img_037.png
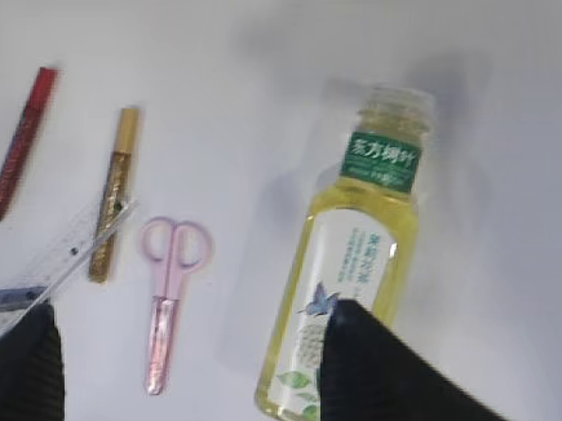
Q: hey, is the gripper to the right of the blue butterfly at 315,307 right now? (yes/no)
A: no
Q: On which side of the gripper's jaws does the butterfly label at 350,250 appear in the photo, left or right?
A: right
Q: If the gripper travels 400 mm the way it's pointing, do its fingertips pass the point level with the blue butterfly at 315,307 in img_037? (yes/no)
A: yes
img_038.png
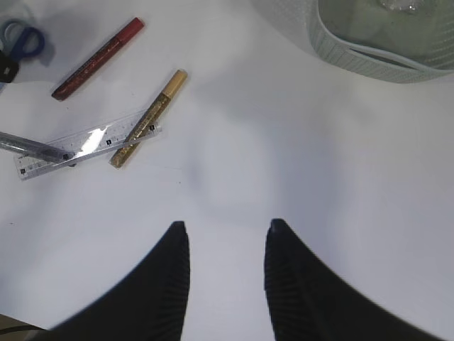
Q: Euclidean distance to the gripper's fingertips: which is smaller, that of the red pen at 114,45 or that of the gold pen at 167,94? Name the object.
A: gold pen
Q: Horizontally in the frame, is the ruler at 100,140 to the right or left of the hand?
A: left
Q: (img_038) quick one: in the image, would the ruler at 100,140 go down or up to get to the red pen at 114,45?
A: up
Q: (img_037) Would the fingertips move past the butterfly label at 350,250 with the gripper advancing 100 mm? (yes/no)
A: no
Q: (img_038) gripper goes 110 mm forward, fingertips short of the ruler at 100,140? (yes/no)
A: yes
